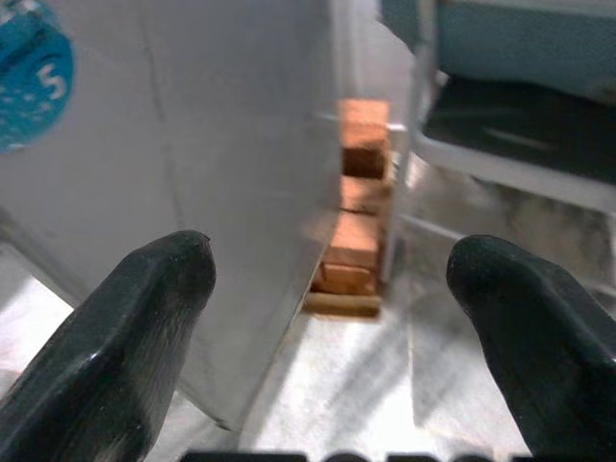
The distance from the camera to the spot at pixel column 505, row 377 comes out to 8.1 cm.
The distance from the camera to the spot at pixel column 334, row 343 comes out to 80.5 cm.
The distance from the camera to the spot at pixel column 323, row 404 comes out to 72.9 cm.
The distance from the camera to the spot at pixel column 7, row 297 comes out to 97.2 cm.
